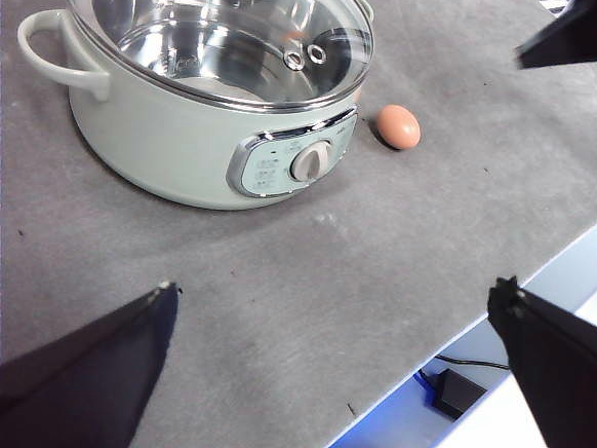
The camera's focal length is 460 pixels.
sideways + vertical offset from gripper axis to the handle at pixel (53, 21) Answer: Left by 196 mm; up by 76 mm
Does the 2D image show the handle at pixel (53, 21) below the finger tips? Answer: No
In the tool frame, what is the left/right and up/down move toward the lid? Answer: Left by 125 mm; up by 43 mm
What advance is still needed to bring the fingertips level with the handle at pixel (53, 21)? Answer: Approximately 234 mm
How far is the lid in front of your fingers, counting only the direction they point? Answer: Approximately 380 mm
